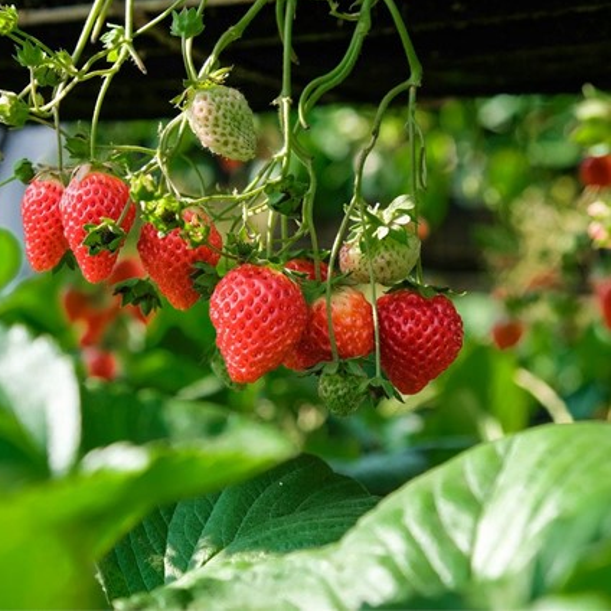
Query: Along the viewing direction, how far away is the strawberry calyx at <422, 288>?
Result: In camera coordinates, the strawberry calyx at <422, 288> has a depth of 67.7 cm.
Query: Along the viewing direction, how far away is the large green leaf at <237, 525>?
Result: In camera coordinates, the large green leaf at <237, 525> has a depth of 66.9 cm.
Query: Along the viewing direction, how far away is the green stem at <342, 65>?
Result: In camera coordinates, the green stem at <342, 65> has a depth of 66.5 cm.
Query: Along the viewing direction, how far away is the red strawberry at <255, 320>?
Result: In camera coordinates, the red strawberry at <255, 320> has a depth of 64.3 cm.
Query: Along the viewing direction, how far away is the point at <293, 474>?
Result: In camera coordinates, the point at <293, 474> has a depth of 69.9 cm.
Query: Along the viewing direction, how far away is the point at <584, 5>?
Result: In camera coordinates, the point at <584, 5> has a depth of 75.5 cm.
